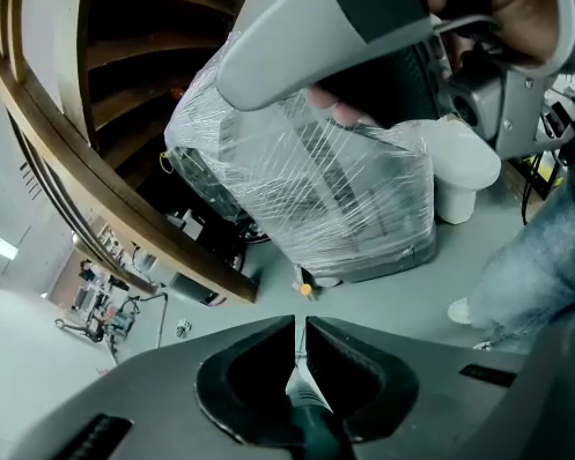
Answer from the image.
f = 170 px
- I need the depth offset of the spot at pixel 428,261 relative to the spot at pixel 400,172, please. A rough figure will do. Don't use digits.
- three hundred fifty-nine millimetres
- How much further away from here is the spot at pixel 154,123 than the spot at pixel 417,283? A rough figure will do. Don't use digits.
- two hundred thirty-nine millimetres
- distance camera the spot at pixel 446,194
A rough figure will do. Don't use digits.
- seven hundred ninety-four millimetres
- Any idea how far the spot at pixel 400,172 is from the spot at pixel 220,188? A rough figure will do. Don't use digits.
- six hundred ninety-three millimetres
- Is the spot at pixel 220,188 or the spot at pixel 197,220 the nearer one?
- the spot at pixel 220,188
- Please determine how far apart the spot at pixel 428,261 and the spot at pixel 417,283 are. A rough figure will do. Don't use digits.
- one hundred fifty-six millimetres
